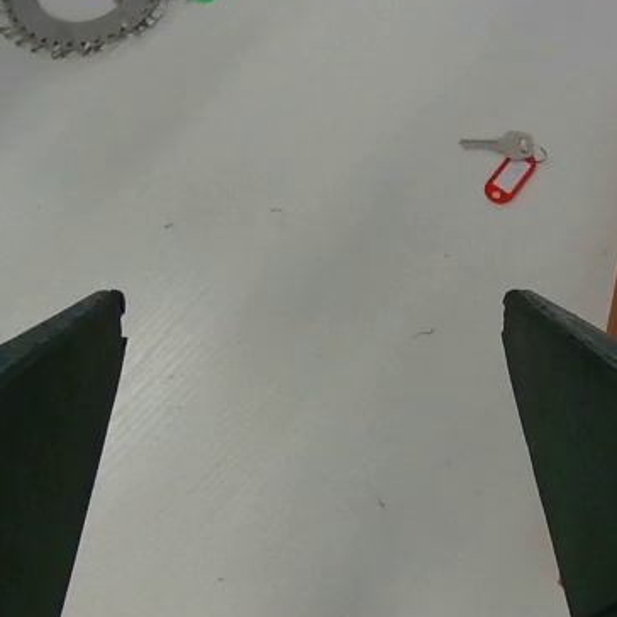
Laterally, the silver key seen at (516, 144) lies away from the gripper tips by 0.148 m to the right.
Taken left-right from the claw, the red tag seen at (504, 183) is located 0.136 m to the right.
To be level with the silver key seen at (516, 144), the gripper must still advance 0.279 m.
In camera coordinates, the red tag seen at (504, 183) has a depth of 0.485 m.
